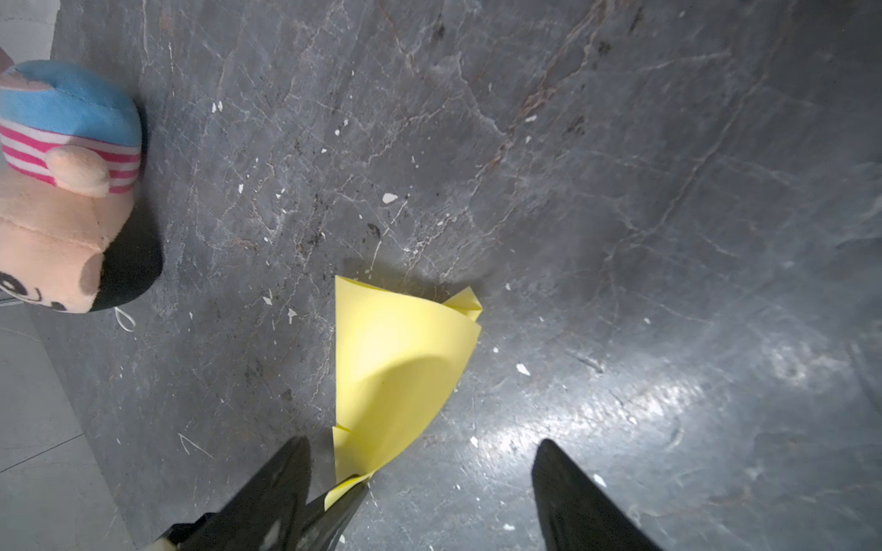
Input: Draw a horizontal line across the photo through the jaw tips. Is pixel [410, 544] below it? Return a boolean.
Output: True.
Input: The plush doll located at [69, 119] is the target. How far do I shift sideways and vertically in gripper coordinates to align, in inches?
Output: You'd move 9.2 inches to the left and 3.2 inches up.
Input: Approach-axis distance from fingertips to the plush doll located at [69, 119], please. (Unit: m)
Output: Around 0.171 meters forward.
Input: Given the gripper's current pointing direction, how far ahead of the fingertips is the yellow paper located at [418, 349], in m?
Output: Still 0.063 meters.
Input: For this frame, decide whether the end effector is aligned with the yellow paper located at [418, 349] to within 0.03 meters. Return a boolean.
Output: true
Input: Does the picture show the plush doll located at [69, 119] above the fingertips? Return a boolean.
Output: True.
